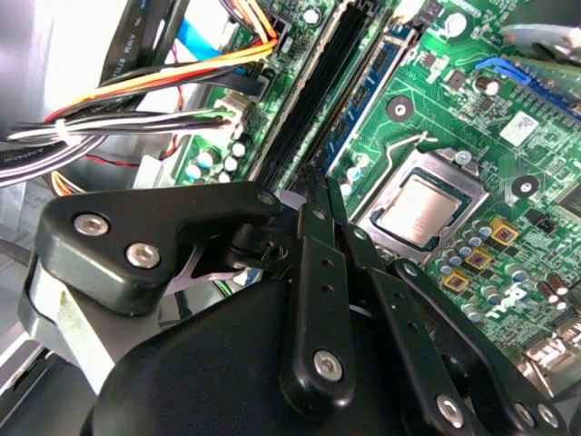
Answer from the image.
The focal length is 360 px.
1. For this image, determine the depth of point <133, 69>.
Roughly 4.7 inches.
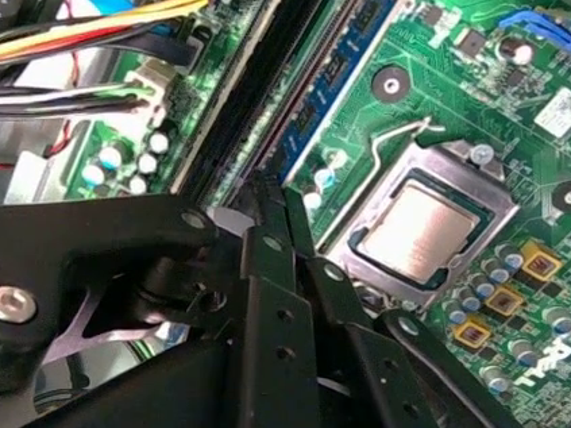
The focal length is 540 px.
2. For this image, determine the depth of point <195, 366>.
Roughly 3.2 inches.
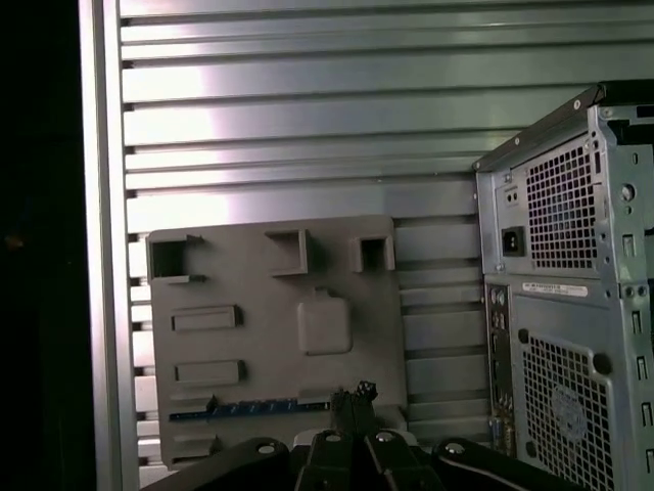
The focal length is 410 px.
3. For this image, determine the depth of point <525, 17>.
Roughly 14.8 inches.
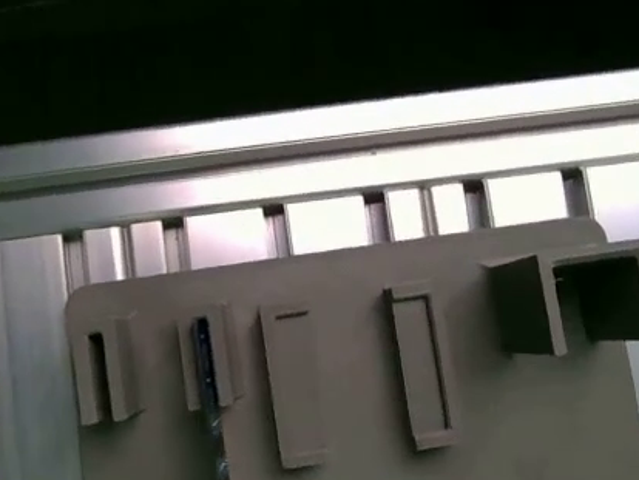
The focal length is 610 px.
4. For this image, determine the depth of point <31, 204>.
Roughly 8.9 inches.
